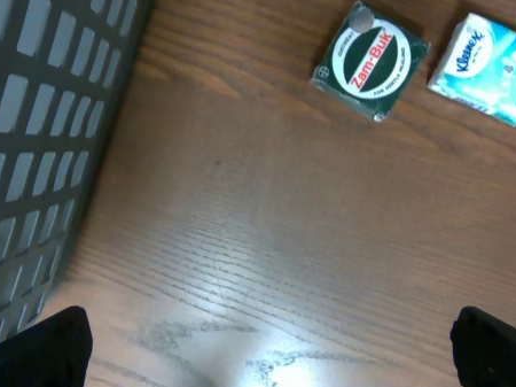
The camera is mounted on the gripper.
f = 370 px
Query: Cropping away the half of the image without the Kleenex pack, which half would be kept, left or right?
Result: Right.
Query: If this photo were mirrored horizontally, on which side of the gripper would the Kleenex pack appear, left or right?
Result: Left.
